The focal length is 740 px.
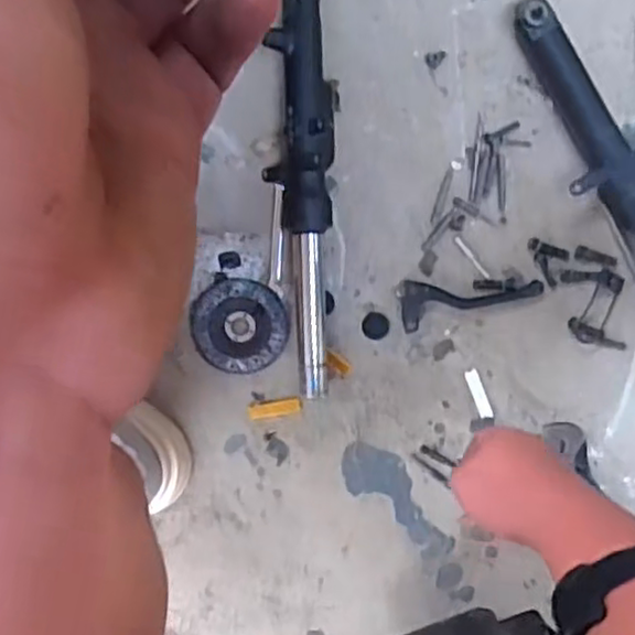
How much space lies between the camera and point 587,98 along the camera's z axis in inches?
25.07

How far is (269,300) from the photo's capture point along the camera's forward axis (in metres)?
0.685

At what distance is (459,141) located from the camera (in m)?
0.674

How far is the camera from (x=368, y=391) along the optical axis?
68.8 cm

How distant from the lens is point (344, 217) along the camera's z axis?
2.240 ft

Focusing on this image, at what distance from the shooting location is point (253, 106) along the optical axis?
686 millimetres

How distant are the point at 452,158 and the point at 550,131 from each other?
3.52 inches

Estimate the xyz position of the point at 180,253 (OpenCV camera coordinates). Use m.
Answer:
(-0.029, -0.013, 0.157)

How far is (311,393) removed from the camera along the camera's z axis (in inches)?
26.16

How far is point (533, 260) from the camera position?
667 millimetres

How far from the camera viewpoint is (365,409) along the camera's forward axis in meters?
0.690

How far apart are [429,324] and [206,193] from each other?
23.9cm

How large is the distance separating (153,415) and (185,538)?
125 millimetres

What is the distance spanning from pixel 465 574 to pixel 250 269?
1.146 feet

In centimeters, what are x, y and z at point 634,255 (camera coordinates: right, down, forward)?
(28.1, -5.5, 65.6)

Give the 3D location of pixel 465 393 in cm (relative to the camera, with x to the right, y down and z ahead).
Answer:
(13.7, 7.0, 68.1)

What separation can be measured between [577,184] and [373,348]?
22.9 centimetres

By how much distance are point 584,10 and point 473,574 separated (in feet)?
1.710
